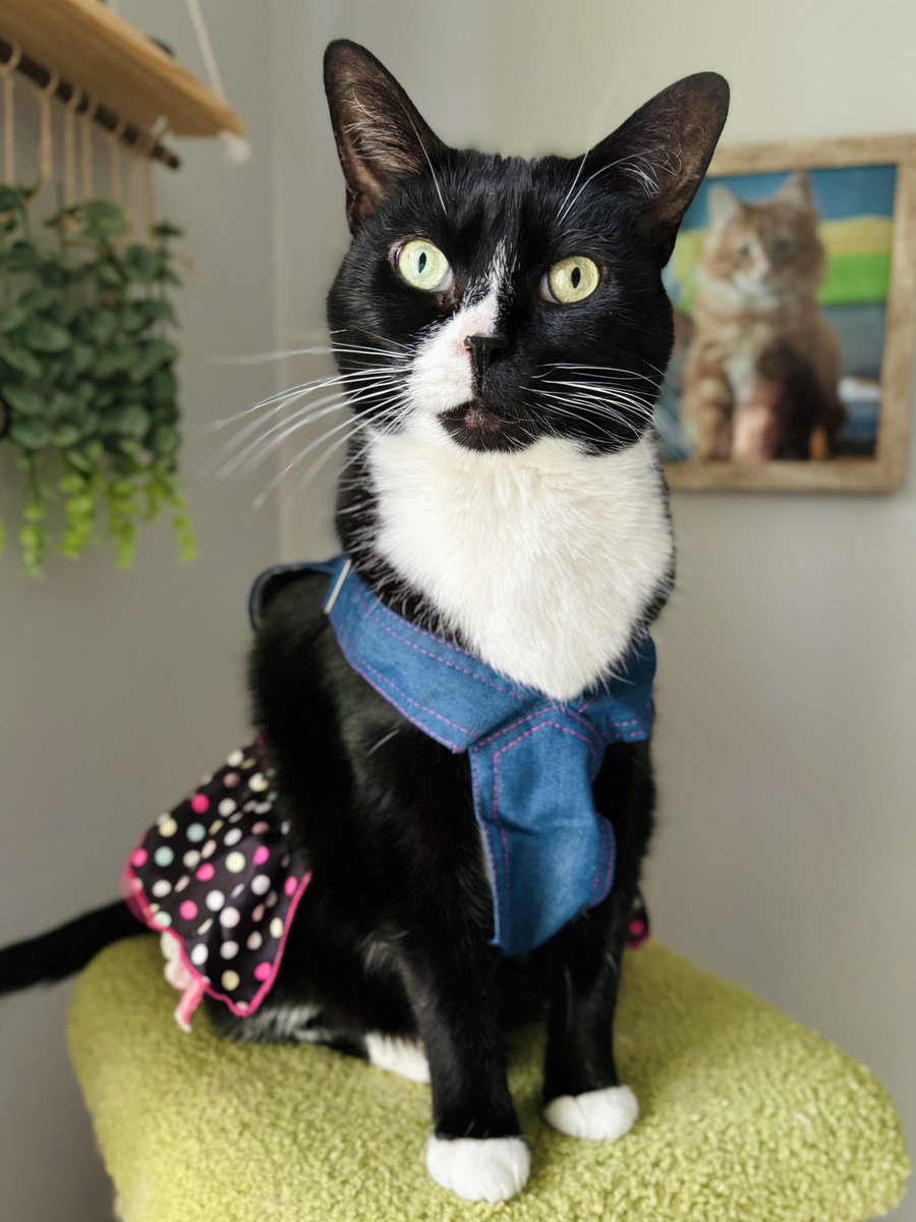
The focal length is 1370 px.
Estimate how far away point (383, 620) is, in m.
0.404
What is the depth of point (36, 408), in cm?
49.0
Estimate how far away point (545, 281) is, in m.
0.379
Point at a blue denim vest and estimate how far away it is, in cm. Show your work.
Position in the image: (500, 751)
Endpoints: (335, 560), (610, 890)
Apparent span = √((610 - 335)² + (890 - 560)²) = 430 px
Real span ≈ 12.5 cm
Distance from the camera = focal length × real span / apparent span = 1370 × 12.5 / 430 = 39.8 cm
